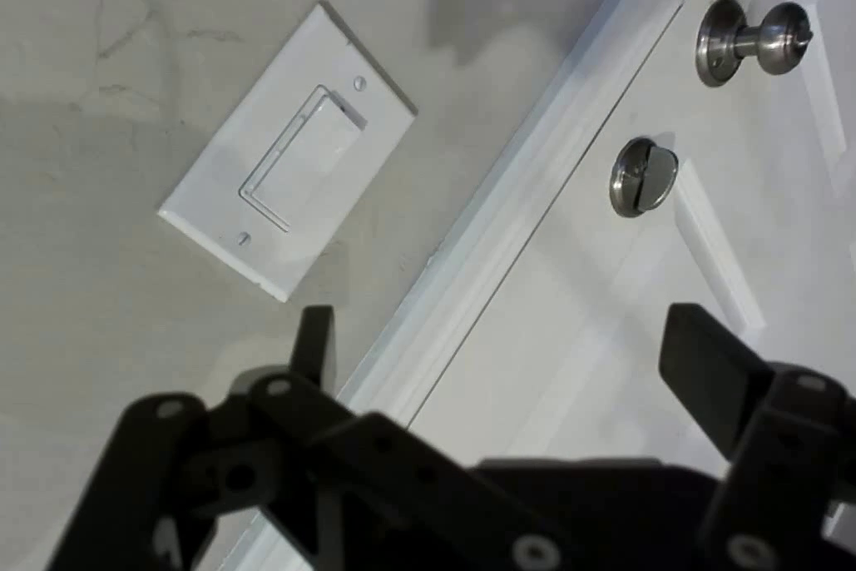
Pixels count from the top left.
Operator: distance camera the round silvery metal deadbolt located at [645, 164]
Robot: approximately 468 mm
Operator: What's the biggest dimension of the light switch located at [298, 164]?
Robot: approximately 67 mm
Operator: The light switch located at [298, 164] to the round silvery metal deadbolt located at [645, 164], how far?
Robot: approximately 298 mm
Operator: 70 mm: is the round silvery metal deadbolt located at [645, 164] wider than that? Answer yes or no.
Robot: no
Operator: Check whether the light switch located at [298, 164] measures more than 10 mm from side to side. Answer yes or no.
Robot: yes
